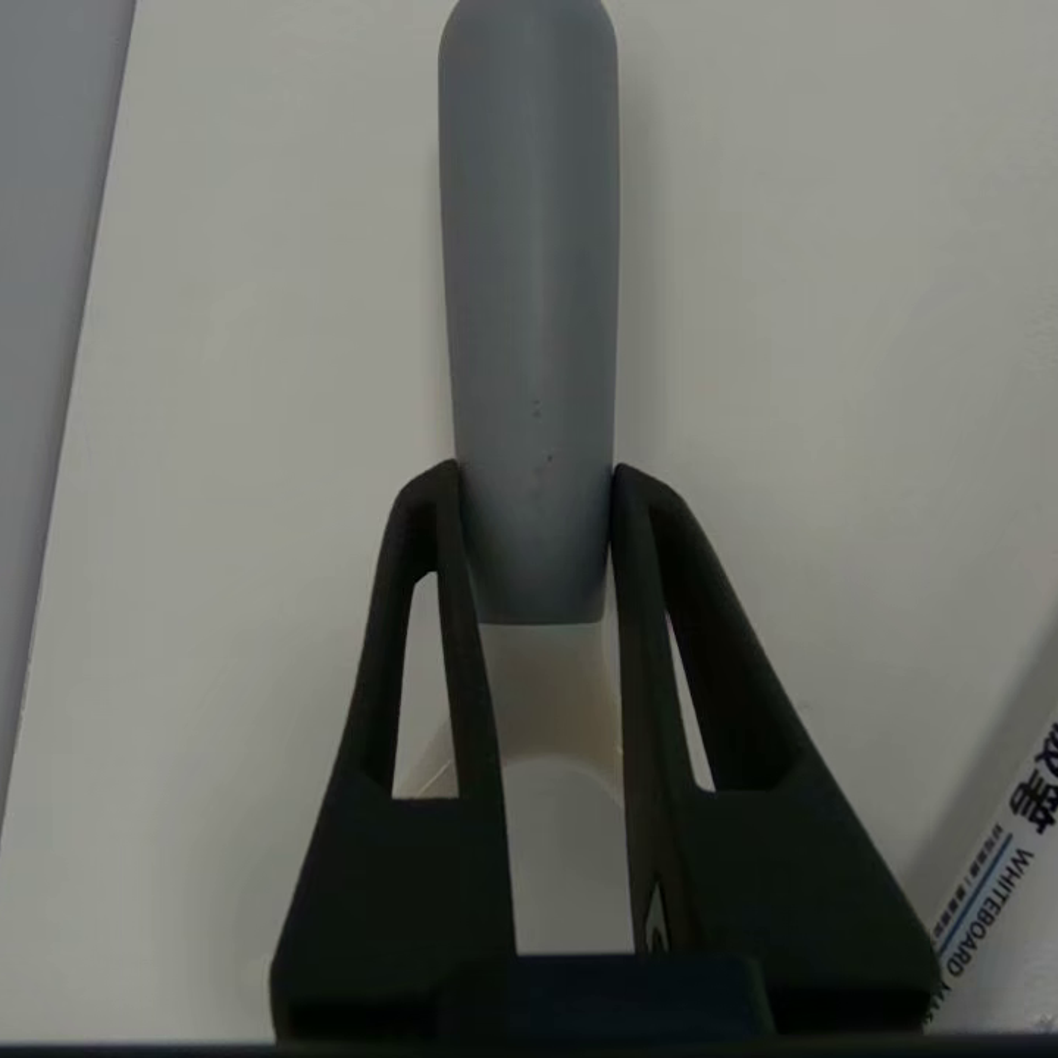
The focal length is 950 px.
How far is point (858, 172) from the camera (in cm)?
13.1
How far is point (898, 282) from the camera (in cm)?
13.0
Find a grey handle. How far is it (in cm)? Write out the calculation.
Location: (528, 49)
Opposite edges: (447, 312), (614, 312)
Size in pixels = 614 - 447 = 167 px
Real size ≈ 2.1 cm
Distance = focal length * real size / size in pixels = 950 * 2.1 / 167 = 11.9 cm
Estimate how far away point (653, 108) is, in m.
0.144
